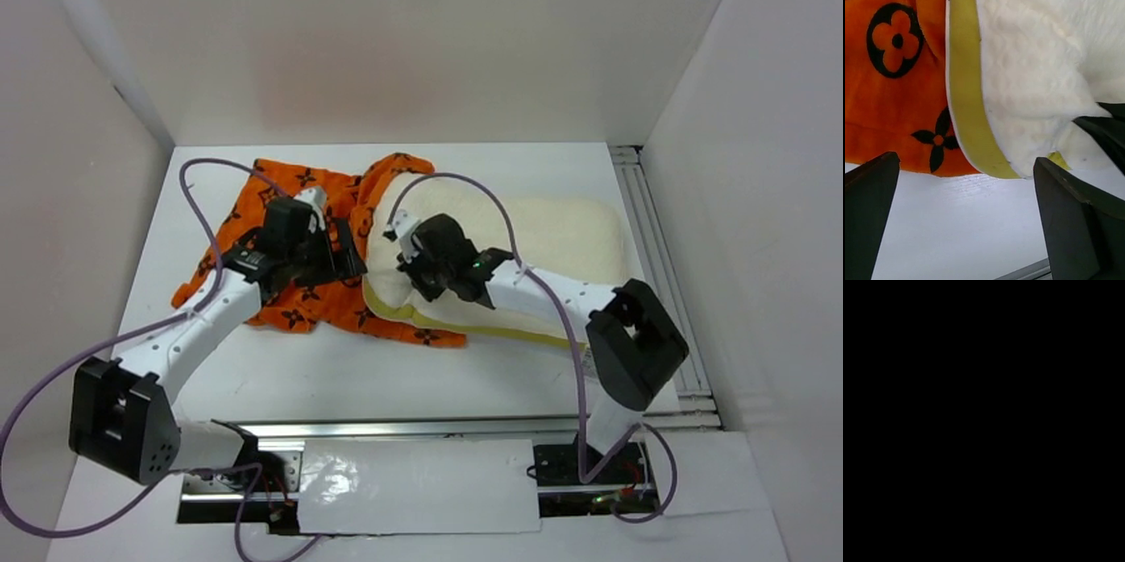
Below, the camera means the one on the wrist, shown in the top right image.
Relative to the jaws, the side-to-side position of the pillowcase at (855, 63) is 9 centimetres left.
Measured along the approach axis, the fingertips are short of the pillowcase at (855, 63) by 10 centimetres.
